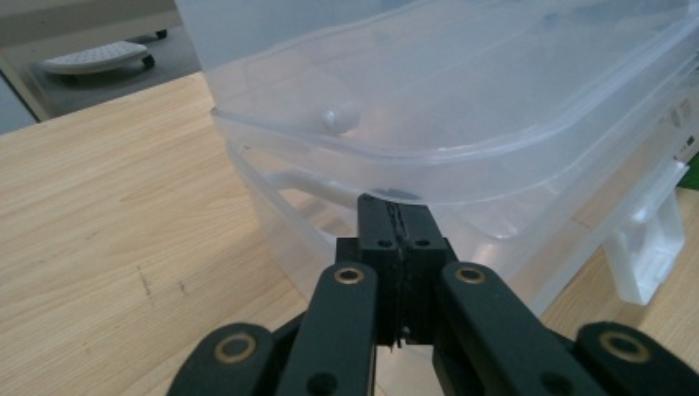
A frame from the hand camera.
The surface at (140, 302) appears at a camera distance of ten inches.
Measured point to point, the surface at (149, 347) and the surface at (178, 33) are eighty-five inches apart.
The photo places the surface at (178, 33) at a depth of seventy-seven inches.
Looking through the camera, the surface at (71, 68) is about fifty-nine inches away.
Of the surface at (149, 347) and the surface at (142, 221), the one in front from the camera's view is the surface at (149, 347).
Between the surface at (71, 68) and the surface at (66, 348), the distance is sixty-nine inches.
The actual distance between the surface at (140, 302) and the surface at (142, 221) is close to three inches.
